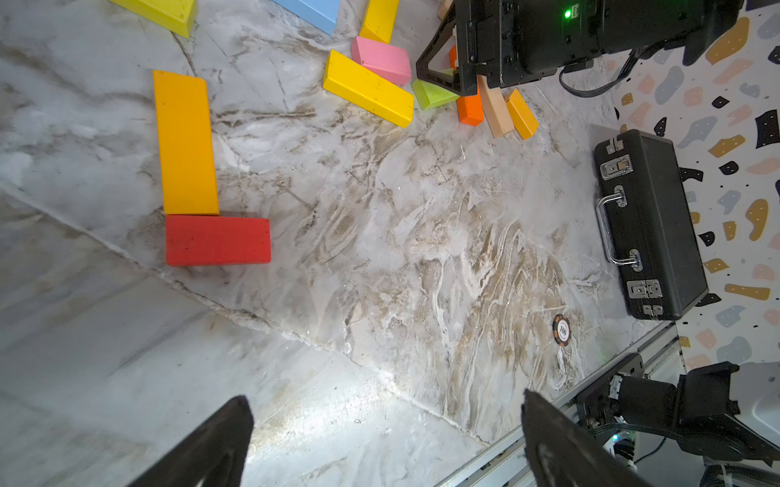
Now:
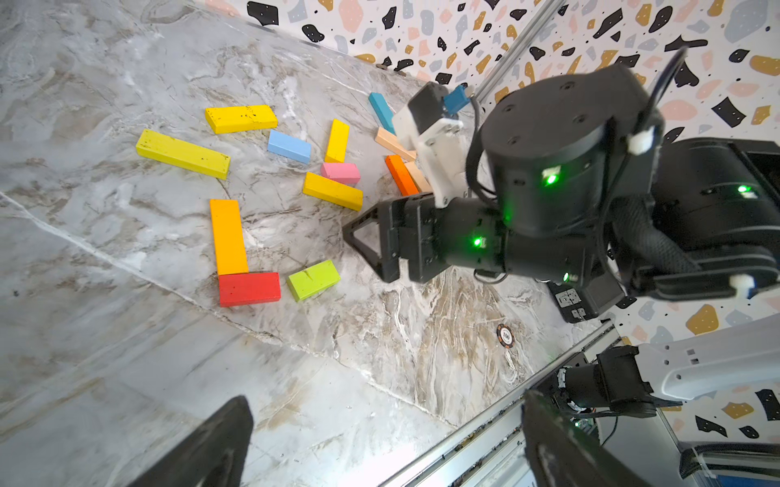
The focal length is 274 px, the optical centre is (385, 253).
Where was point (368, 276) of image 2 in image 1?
[404, 236]
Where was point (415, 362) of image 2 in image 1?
[451, 361]
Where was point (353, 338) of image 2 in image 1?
[373, 325]
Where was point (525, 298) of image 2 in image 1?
[592, 282]
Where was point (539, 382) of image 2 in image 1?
[589, 389]
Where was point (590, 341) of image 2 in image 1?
[648, 339]
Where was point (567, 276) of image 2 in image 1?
moved
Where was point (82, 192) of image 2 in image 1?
out of view
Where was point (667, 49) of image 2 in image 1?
out of view
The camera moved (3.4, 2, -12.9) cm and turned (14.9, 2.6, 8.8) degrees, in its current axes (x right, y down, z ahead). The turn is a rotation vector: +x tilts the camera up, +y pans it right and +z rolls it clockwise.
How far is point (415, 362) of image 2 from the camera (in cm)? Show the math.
Same point in image 1: (451, 361)
Lens distortion: small
Corrected for the turn = (451, 361) rotated by (-14.9, -2.6, -8.8) degrees = (470, 440)
Disparity in y = 440 - 362 = 78 px
Pixels from centre = 440 - 253 = 187 px
Depth = (focal length * move down - pixels from centre * move ahead) / disparity = (274 * 2 - 187 * (-12.9)) / 78 = (548 - (-2412.3)) / 78 = 2960.3 / 78 = 38.0 cm
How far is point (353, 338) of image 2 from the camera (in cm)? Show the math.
Same point in image 1: (373, 325)
Lens distortion: small
Corrected for the turn = (373, 325) rotated by (-14.9, -2.6, -8.8) degrees = (377, 411)
Disparity in y = 411 - 338 = 73 px
Pixels from centre = 411 - 253 = 158 px
Depth = (focal length * move down - pixels from centre * move ahead) / disparity = (274 * 2 - 158 * (-12.9)) / 73 = (548 - (-2038.2)) / 73 = 2586.2 / 73 = 35.4 cm
